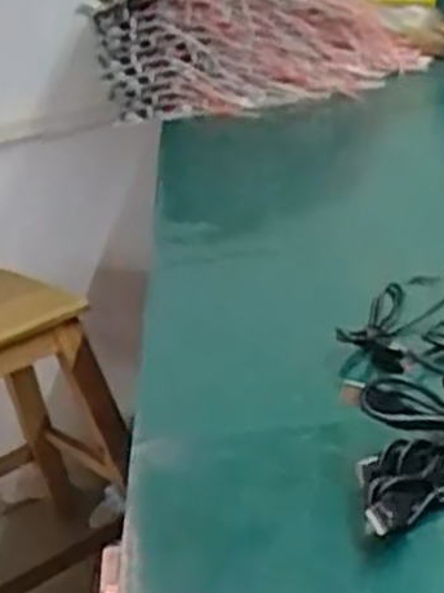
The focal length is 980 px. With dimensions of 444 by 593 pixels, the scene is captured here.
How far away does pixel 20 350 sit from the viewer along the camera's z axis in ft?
4.467

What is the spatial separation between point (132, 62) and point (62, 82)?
145mm

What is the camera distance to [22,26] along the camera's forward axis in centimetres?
144.6

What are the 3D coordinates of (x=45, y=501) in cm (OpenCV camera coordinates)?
(-30.7, 35.7, 168.9)

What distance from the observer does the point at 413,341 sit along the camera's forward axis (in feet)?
1.978

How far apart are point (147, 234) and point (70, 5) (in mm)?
323

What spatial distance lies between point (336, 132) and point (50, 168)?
0.476m

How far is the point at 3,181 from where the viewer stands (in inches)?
60.95

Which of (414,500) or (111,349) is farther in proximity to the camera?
(111,349)

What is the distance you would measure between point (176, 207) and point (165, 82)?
0.209 m

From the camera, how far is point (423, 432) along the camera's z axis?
0.476m

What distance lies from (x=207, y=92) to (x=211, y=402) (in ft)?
1.399

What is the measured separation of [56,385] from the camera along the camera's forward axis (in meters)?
1.542

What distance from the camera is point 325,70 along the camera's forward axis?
4.384 ft

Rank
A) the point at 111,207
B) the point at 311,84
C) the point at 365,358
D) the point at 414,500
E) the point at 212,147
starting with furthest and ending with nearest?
1. the point at 111,207
2. the point at 311,84
3. the point at 212,147
4. the point at 365,358
5. the point at 414,500

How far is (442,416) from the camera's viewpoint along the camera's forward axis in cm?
47.8

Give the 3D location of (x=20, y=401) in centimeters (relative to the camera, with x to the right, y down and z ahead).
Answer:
(-34.0, 17.6, 165.0)

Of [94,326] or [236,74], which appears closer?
[236,74]

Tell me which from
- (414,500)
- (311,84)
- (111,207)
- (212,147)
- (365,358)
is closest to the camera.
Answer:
(414,500)

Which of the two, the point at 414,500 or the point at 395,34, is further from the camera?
the point at 395,34

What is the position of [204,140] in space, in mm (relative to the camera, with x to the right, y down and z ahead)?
(-20, -180, 1162)

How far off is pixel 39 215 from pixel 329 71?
1.676 feet

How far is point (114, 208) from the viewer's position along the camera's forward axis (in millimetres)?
1467
